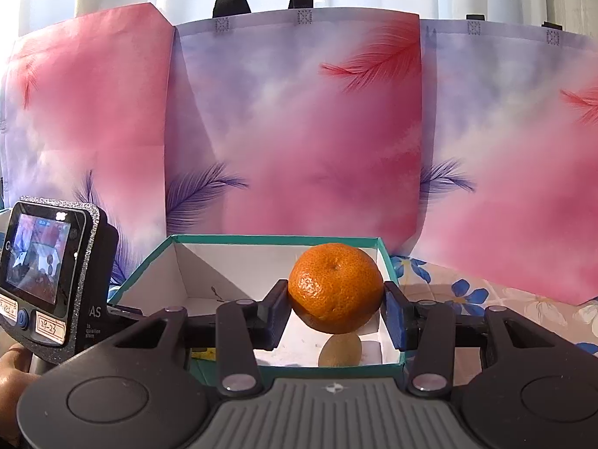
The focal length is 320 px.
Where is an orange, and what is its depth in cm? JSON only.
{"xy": [336, 282], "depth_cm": 12.0}
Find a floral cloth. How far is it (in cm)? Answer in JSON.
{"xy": [591, 326], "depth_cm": 34.3}
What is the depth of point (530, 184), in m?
0.412
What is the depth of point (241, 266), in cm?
42.3
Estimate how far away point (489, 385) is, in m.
0.051
